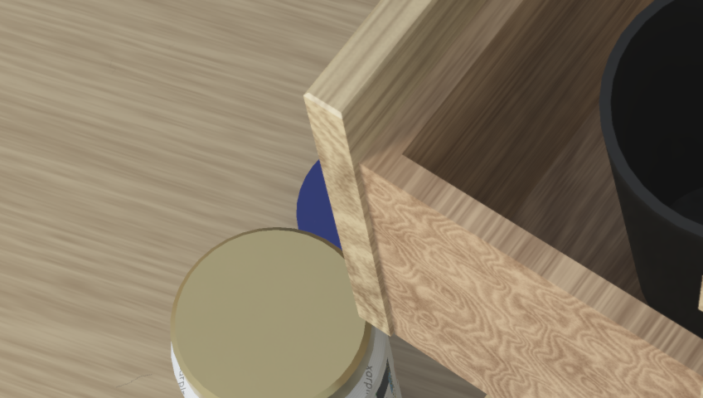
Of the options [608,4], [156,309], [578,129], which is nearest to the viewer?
[608,4]

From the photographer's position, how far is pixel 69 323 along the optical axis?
83.8 centimetres

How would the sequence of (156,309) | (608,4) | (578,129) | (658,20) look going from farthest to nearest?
(156,309) > (578,129) > (608,4) > (658,20)

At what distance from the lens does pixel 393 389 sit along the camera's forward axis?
0.737 metres

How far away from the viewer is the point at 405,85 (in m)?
0.532

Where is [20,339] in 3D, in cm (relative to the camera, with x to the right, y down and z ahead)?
(-13.2, 5.6, 83.7)

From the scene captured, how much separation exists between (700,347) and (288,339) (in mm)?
214

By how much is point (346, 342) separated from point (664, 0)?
0.184 metres

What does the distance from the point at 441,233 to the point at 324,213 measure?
0.963ft

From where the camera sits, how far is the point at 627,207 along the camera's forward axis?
1.826ft

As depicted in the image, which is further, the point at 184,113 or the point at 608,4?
the point at 184,113

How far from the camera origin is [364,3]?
888 millimetres

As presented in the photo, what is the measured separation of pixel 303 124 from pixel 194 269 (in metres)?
0.176

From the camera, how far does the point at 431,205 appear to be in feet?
1.722

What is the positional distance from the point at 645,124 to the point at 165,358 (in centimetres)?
29.6

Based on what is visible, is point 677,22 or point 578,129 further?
point 578,129

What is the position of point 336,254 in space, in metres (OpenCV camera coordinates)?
(-0.005, 0.019, 0.699)

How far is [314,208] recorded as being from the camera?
828 millimetres

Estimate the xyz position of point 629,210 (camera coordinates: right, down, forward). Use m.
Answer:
(0.074, 0.003, 0.557)

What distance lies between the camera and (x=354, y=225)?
22.41 inches

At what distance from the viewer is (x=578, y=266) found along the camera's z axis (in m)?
0.514

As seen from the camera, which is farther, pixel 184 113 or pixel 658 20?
pixel 184 113

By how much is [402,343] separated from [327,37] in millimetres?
142
